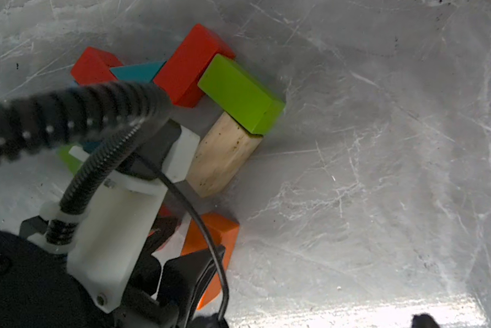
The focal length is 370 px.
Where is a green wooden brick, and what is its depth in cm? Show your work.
Location: (231, 85)
Edge pixels: (226, 112), (254, 78)
Size in pixels = √((254 - 226)² + (112 - 78)²) = 44 px
Physical size ≈ 3.2 cm
Depth = focal length × physical size / size in pixels = 370 × 3.2 / 44 = 26.9 cm
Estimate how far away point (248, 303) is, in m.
0.304
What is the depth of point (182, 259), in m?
0.231
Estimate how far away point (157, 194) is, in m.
0.187
